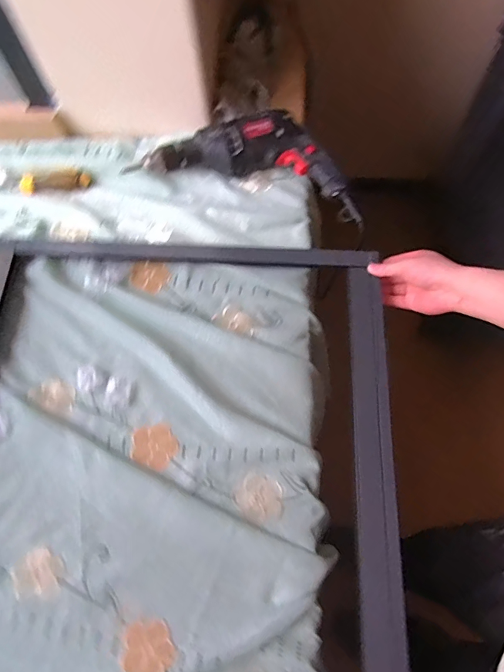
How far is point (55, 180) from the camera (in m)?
0.685
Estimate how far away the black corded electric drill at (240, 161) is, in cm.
68.2
